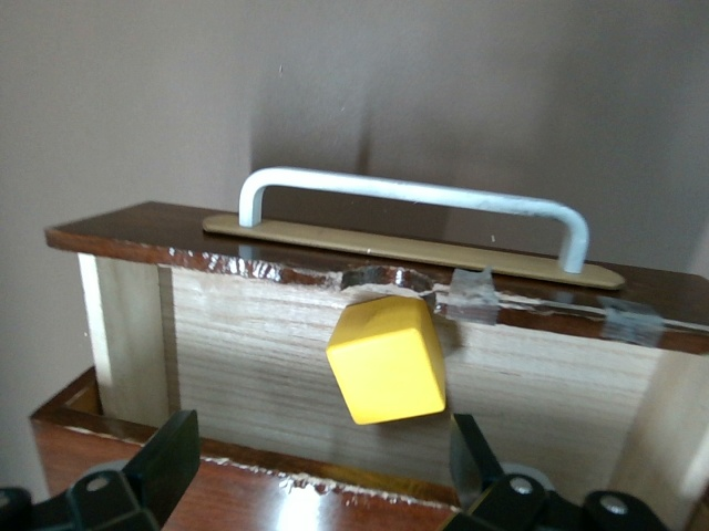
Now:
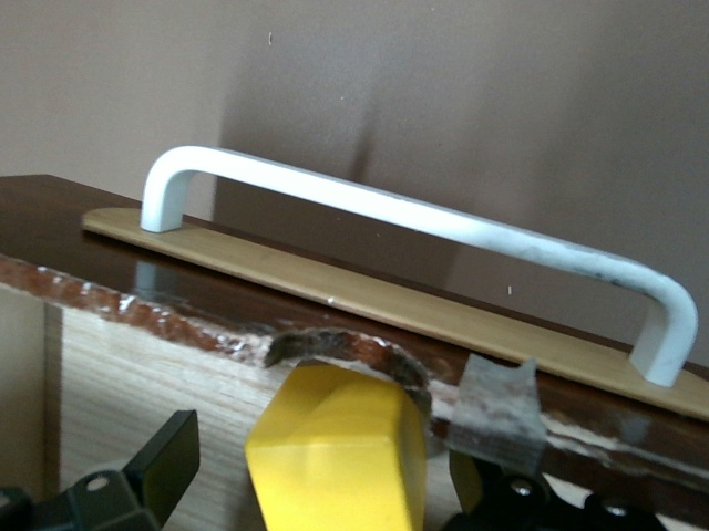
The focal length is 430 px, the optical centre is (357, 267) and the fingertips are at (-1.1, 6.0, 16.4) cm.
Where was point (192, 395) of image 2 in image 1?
[273, 341]
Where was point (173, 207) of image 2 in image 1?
[257, 210]
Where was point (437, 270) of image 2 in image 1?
[433, 229]
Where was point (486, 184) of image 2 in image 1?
[454, 165]
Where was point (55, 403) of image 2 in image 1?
[174, 364]
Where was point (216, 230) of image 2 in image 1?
[285, 221]
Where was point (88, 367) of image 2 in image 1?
[195, 334]
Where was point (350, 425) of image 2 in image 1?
[391, 327]
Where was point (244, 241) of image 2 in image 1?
[305, 225]
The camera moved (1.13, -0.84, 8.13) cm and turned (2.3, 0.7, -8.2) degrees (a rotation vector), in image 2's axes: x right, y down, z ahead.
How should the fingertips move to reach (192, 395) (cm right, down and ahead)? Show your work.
Match in image 1: (273, 341)
Lens distortion: small
With the camera's turn undone = (273, 341) rotated by (-2.3, -0.7, 8.2) degrees = (256, 346)
Parallax in x = 256 - 192 = 64 px
Pixels from centre = 256 - 357 = -101 px
Depth = (focal length * move right - pixels from centre * move ahead) / parallax = (430 * 1.13 - (-101) * 8.13) / 64 = (485.9 - (-821.13)) / 64 = 1307.03 / 64 = 20.4 cm
Right of the camera = (x - centre x) * depth / focal length = (192 - 357) * 20.4 / 430 = -7.8 cm
Down from the camera = (y - centre y) * depth / focal length = (395 - 267) * 20.4 / 430 = 6.1 cm
Offset = (right, down, depth) - fingertips = (-7.8, 6.1, 20.4) - (-1.1, 6.0, 16.4) = (-6.7, 0.1, 4.0) cm
If I closed now, would that point be between the fingertips? no
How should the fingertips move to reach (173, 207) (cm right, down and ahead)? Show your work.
Match in image 1: (257, 210)
Lens distortion: small
With the camera's turn undone = (257, 210) rotated by (-2.3, -0.7, 8.2) degrees = (260, 213)
Parallax in x = 260 - 173 = 87 px
Pixels from centre = 260 - 357 = -97 px
Depth = (focal length * move right - pixels from centre * move ahead) / parallax = (430 * 1.13 - (-97) * 8.13) / 87 = (485.9 - (-788.61)) / 87 = 1274.51 / 87 = 14.6 cm
Right of the camera = (x - centre x) * depth / focal length = (173 - 357) * 14.6 / 430 = -6.2 cm
Down from the camera = (y - centre y) * depth / focal length = (207 - 267) * 14.6 / 430 = -2.0 cm
Offset = (right, down, depth) - fingertips = (-6.2, -2.0, 14.6) - (-1.1, 6.0, 16.4) = (-5.1, -8.0, -1.8) cm
If I closed now, would that point be between the fingertips? no
